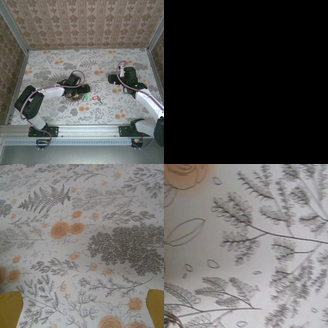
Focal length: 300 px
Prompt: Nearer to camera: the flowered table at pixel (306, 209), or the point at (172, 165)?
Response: point at (172, 165)

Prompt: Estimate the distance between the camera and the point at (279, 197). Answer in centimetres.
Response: 16.4

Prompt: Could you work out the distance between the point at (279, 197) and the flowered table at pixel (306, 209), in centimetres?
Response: 2.4

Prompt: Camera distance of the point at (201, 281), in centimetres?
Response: 13.2

